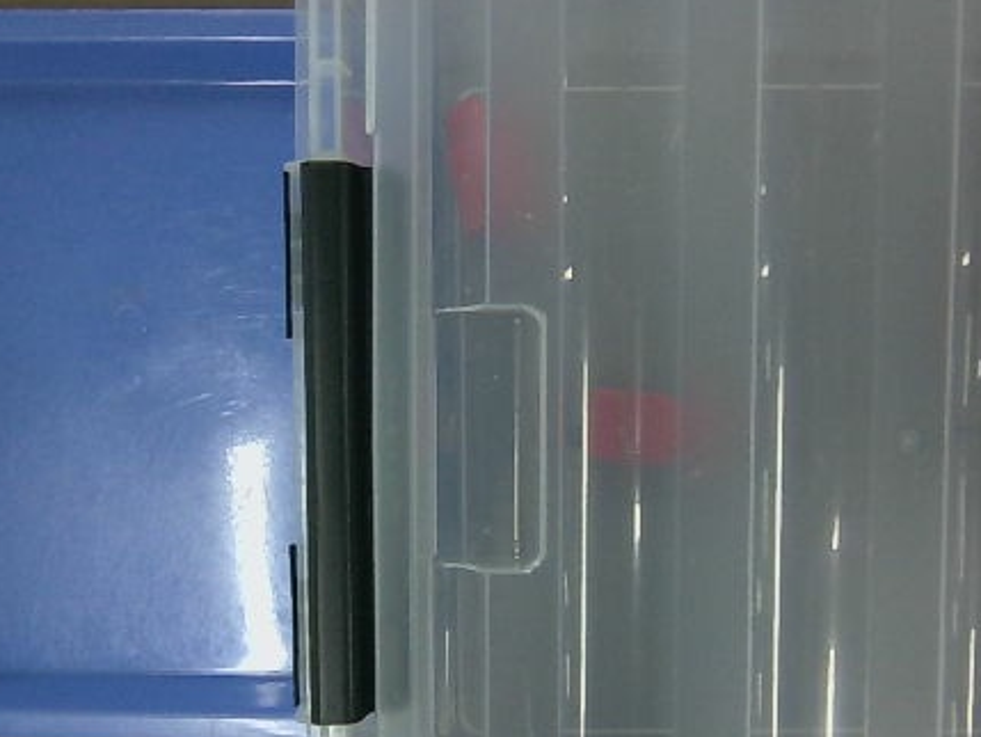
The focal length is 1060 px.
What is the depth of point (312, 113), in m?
0.334
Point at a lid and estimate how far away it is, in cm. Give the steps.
Pixel: (60, 360)
Opposite edges: (54, 13), (65, 736)
Size in the image = √((65 - 54)² + (736 - 13)²) = 723 px
Physical size ≈ 33.5 cm
Depth = focal length · physical size / size in the image = 1060 · 33.5 / 723 = 49.1 cm
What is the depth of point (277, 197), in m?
0.503
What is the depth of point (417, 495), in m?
0.350
